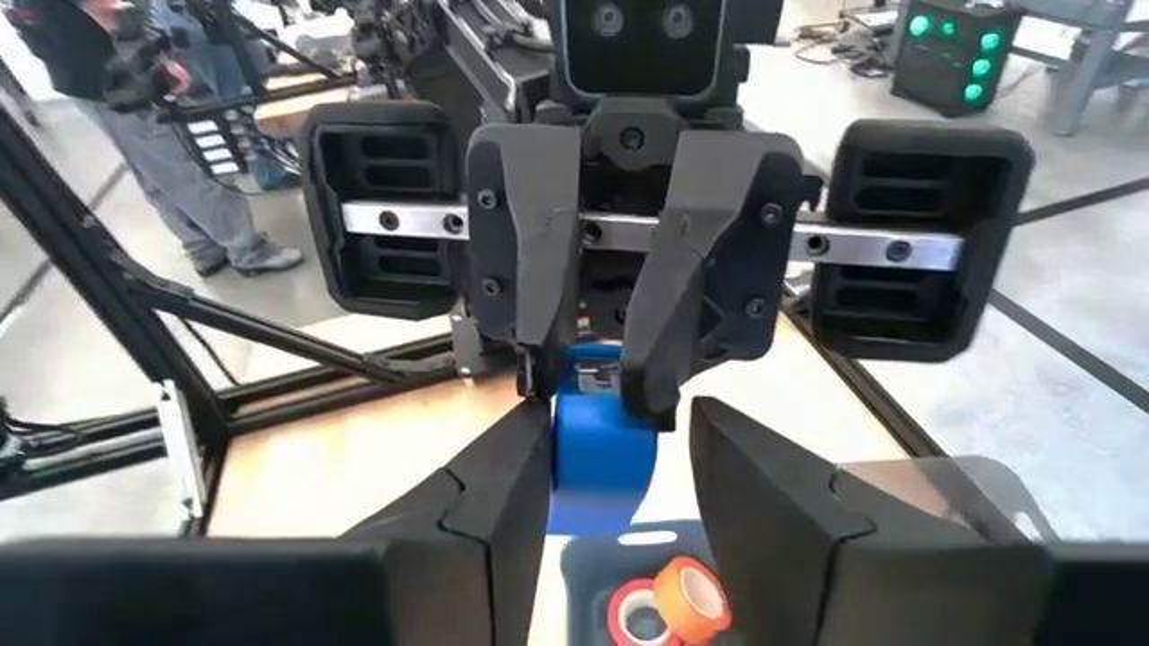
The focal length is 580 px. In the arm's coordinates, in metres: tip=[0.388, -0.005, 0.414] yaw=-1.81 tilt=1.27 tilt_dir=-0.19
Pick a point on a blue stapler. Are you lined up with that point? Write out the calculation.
Blue stapler: pixel (602, 456)
Where the gripper would land if lowered straight down: (628, 420)
Error right in the picture ≈ -0.004 m
Error up in the picture ≈ -0.007 m
Picture right, in the arm's axes = (cos(yaw), sin(yaw)) = (cos(-1.81), sin(-1.81)) = (-0.237, -0.972)
Picture up, in the arm's axes = (-sin(yaw), cos(yaw)) = (0.972, -0.237)
Move = error right × picture right + error up × picture up = -0.004 × (-0.237, -0.972) + (-0.007) × (0.972, -0.237) = (-0.006, 0.006) m
Target = tip + move = (0.388, -0.005) + (-0.006, 0.006) = (0.382, 0.001) m
Length of the move = √((-0.006)² + 0.006²) = 0.008 m
Lined up (within 0.02 m)? 0.008 < 0.02, so yes
